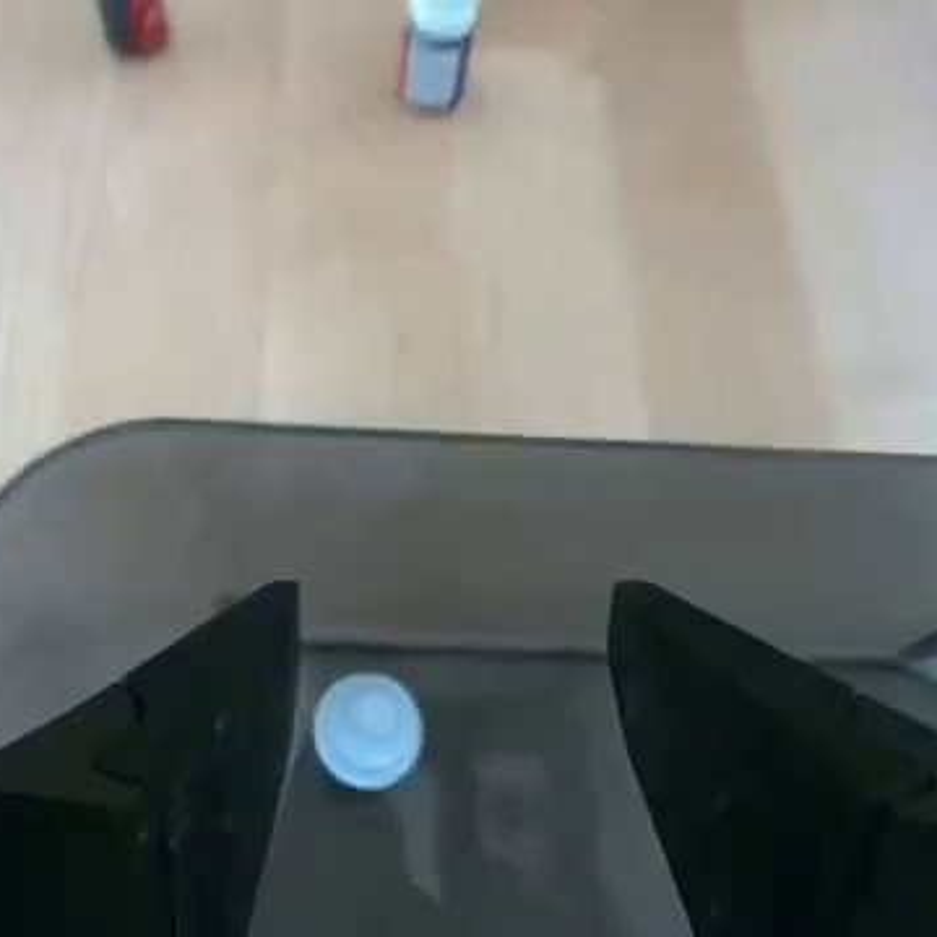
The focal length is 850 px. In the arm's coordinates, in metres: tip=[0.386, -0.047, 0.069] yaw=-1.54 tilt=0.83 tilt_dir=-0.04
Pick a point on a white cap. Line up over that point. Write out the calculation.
White cap: at (365, 735)
Where the gripper would land: (414, 682)
Offset right in the picture ≈ -0.008 m
Offset up in the picture ≈ -0.008 m
Picture right, in the arm's axes = (cos(yaw), sin(yaw)) = (cos(-1.54), sin(-1.54)) = (0.031, -1.000)
Picture up, in the arm's axes = (-sin(yaw), cos(yaw)) = (1.000, 0.031)
Move = offset right × picture right + offset up × picture up = -0.008 × (0.031, -1.000) + (-0.008) × (1.000, 0.031) = (-0.008, 0.008) m
New position = tip + move = (0.386, -0.047) + (-0.008, 0.008) = (0.378, -0.039) m
Distance to move = √((-0.008)² + 0.008²) = 0.011 m
Lined up before moving (within 0.02 m)? 0.011 < 0.02, so yes
